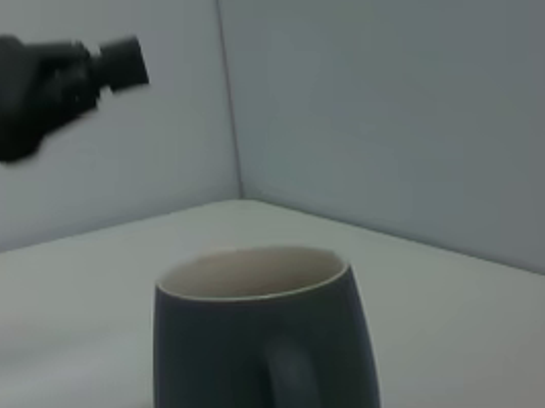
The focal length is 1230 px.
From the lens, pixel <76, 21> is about 94 centimeters away.
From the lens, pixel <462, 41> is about 76 centimeters away.
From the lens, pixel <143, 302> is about 76 centimeters away.
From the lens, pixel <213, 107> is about 101 centimeters away.
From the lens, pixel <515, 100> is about 73 centimeters away.
